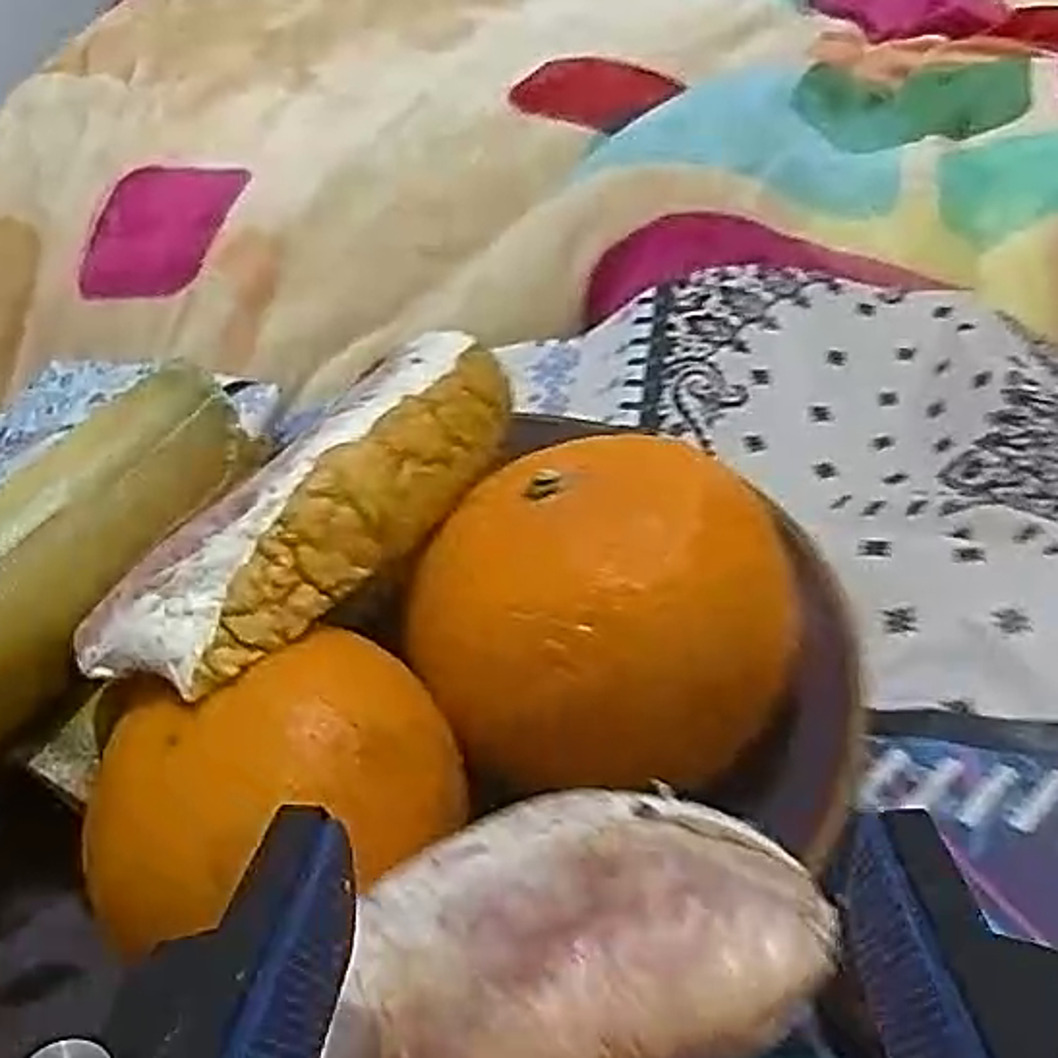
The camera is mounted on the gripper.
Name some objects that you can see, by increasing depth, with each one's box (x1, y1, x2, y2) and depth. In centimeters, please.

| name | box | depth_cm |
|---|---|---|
| orange fruit | [83, 629, 468, 955] | 15.7 |
| orange fruit | [402, 435, 801, 793] | 17.7 |

